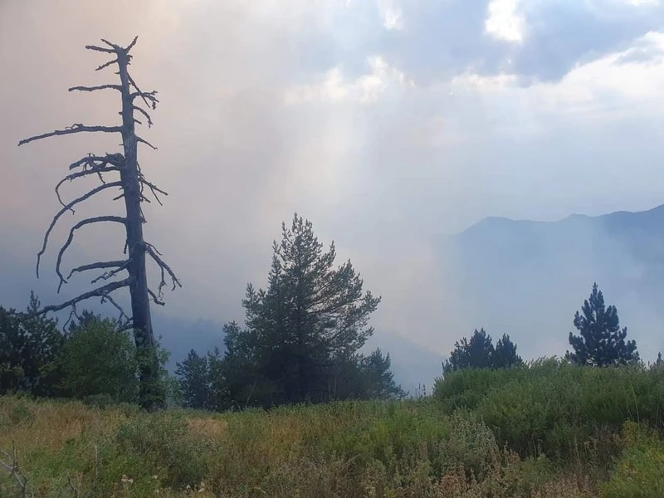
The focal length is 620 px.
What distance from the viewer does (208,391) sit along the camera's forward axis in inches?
1283

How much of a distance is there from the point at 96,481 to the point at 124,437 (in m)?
1.31

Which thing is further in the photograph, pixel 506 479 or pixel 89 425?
pixel 89 425

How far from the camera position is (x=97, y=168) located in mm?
16891

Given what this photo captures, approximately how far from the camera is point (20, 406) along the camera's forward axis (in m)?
10.3

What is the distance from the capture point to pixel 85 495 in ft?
14.9

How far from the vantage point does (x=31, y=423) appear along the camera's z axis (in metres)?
8.87

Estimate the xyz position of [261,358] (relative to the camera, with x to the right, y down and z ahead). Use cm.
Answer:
(-306, 475, 2686)

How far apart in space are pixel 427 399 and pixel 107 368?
7732 mm

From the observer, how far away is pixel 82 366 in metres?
14.4

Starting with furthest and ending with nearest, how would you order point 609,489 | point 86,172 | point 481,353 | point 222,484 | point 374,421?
point 481,353
point 86,172
point 374,421
point 222,484
point 609,489

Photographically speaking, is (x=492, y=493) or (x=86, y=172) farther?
(x=86, y=172)

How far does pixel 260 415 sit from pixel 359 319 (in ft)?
60.4

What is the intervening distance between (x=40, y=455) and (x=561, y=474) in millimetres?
4748

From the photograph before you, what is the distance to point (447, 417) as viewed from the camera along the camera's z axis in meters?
7.59

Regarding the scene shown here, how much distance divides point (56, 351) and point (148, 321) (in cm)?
292

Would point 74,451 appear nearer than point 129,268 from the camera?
Yes

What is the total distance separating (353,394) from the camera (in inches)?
1021

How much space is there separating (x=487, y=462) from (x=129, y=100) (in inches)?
584

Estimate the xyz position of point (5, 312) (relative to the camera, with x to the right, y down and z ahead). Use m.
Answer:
(-9.19, 1.79, 17.52)

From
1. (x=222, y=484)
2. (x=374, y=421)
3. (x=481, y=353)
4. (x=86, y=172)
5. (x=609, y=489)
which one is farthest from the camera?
(x=481, y=353)

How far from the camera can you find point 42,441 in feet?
22.8

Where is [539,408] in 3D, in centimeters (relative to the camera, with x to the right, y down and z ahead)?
(239, 184, 718)
